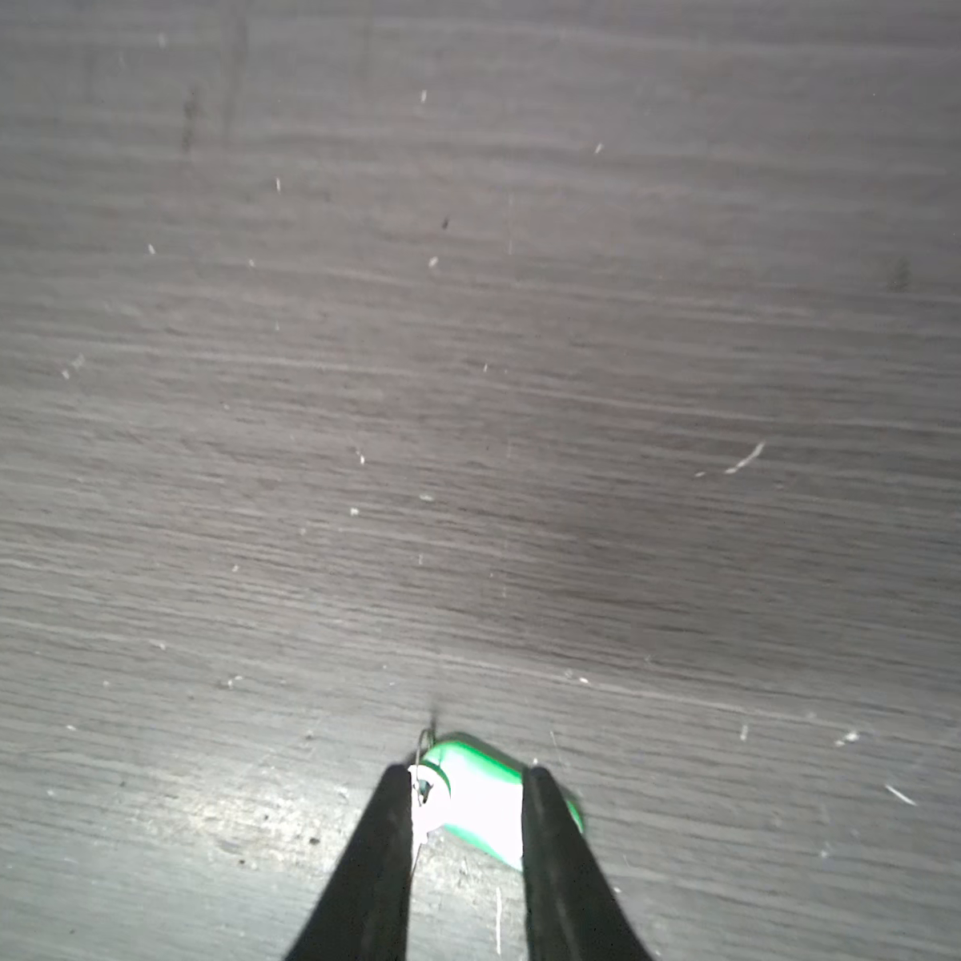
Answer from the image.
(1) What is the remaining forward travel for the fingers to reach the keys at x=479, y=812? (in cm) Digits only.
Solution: 3.3
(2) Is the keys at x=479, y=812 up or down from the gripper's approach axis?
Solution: down
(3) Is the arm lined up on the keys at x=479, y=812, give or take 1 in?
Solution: nope
